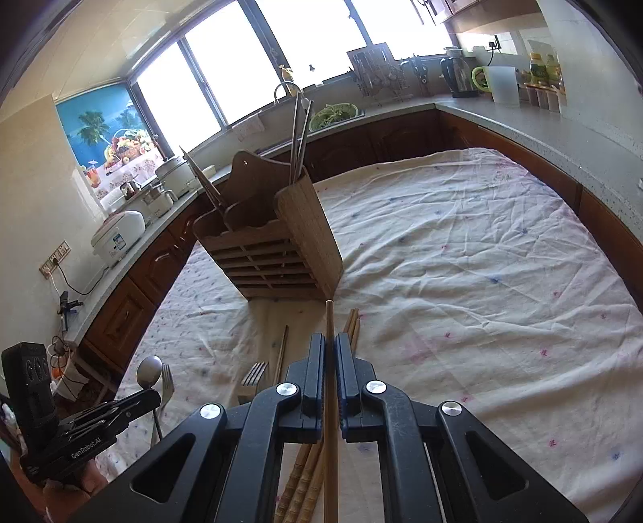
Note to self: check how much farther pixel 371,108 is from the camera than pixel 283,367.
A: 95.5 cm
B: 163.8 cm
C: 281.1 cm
A
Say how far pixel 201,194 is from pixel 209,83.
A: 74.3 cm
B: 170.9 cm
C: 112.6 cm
C
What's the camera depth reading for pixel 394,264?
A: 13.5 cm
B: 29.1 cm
B
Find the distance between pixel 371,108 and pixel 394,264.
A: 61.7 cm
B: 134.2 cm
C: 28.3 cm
B
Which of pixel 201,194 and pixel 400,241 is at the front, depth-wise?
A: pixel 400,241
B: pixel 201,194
A
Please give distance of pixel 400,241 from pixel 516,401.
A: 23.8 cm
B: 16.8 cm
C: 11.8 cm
A
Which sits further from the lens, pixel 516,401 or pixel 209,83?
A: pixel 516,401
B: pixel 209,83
B
